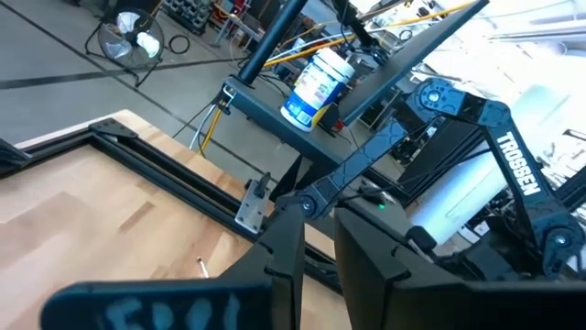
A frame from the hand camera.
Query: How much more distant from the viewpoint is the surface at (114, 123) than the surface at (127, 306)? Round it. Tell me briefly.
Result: Around 52 cm deeper.
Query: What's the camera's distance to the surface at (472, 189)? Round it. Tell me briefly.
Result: It's roughly 347 cm from the lens.
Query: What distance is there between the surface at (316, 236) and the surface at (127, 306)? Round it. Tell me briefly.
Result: About 67 cm apart.
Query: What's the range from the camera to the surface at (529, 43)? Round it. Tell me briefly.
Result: Around 366 cm.
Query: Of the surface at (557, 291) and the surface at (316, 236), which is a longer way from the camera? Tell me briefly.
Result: The more distant is the surface at (316, 236).
